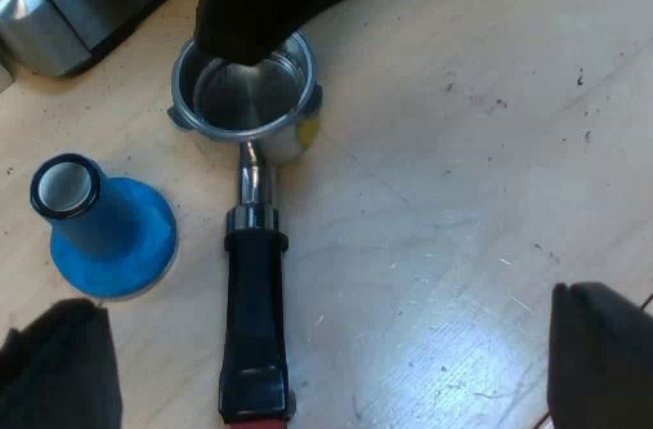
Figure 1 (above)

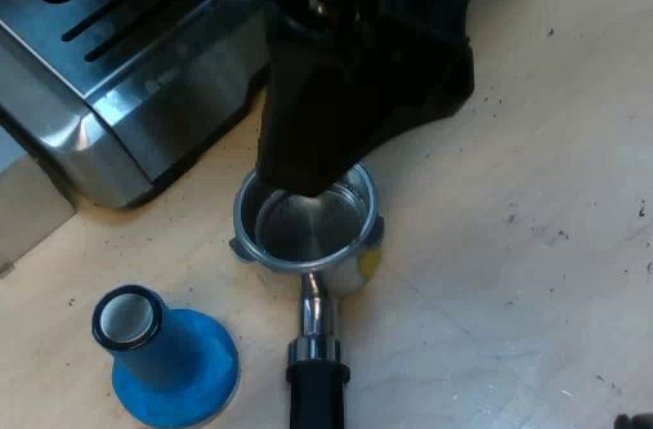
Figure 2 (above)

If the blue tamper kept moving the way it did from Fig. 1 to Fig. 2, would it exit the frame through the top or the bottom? the bottom
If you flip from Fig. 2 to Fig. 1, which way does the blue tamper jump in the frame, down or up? up
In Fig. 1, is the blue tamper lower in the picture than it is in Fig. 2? no
